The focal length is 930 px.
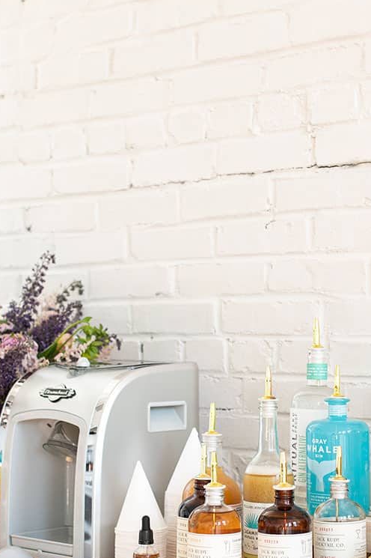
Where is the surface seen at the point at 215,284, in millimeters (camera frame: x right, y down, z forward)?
(55, 11, 1723)

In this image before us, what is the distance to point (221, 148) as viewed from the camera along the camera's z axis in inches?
67.7

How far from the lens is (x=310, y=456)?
1.30 meters

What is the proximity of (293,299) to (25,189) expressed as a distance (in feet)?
2.32

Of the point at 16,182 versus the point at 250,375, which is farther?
the point at 16,182

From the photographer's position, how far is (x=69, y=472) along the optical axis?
1.54 m

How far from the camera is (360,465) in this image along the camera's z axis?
1.30 m

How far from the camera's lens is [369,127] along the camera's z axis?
154 cm

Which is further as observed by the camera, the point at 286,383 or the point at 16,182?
the point at 16,182

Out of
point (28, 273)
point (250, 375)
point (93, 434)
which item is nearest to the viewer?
point (93, 434)

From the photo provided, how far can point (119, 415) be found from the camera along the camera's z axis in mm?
1409

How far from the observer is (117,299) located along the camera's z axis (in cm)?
186

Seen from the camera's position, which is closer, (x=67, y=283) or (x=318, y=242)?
(x=318, y=242)

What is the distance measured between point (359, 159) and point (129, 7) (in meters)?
0.61

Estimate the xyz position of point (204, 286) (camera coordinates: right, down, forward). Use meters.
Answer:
(0.04, 0.01, 1.74)

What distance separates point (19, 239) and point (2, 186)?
130mm

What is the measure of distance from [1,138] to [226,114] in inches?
23.6

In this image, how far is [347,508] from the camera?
118cm

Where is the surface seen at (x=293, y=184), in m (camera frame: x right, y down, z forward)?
(0.19, -0.16, 1.62)

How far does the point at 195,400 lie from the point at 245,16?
697 mm

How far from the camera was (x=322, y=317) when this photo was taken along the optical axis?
1585 mm

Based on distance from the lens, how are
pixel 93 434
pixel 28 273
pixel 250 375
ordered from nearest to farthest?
pixel 93 434
pixel 250 375
pixel 28 273

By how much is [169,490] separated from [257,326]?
40cm
